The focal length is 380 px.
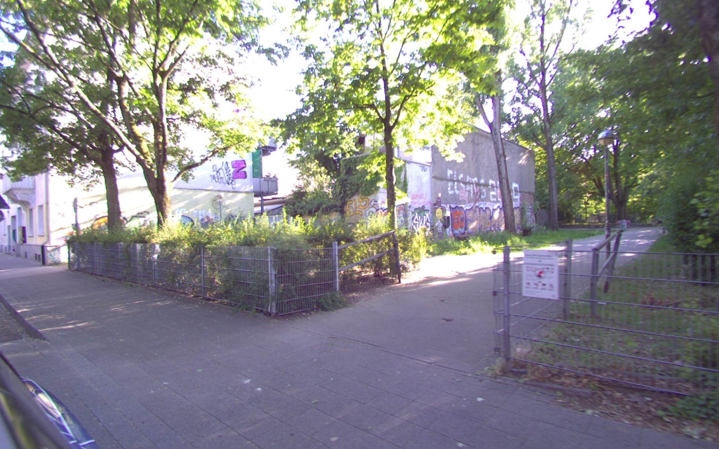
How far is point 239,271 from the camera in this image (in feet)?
22.2

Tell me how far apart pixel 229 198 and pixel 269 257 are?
19628 millimetres

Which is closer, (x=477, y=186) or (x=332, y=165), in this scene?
(x=477, y=186)

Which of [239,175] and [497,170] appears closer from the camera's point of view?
[239,175]

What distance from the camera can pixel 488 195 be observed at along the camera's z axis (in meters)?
28.5

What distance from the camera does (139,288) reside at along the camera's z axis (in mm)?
9537

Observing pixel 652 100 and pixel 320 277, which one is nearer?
pixel 652 100

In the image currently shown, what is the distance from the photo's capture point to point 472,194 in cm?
2643

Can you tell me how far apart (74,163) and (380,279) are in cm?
1490

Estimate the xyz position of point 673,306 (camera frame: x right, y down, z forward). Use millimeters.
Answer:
(4815, 1220, 5824)

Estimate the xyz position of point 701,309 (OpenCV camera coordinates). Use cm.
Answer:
(492, 119, 547)

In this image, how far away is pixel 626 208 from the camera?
137ft

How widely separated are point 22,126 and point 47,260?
6.85m

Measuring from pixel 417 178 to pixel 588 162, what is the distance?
116ft

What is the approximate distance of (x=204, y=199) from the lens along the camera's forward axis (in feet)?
77.0

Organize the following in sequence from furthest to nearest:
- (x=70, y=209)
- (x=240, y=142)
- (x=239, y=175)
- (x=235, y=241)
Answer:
(x=239, y=175)
(x=70, y=209)
(x=240, y=142)
(x=235, y=241)

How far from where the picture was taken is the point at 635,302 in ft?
20.2

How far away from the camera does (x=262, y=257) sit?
20.5ft

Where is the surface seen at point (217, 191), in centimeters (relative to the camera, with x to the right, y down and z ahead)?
(-921, -211, 2424)

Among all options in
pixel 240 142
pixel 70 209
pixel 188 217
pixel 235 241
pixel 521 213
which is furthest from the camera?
pixel 521 213

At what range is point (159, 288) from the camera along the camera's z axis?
8.94 meters

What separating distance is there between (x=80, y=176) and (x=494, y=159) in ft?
87.4

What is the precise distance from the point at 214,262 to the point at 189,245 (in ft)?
3.28
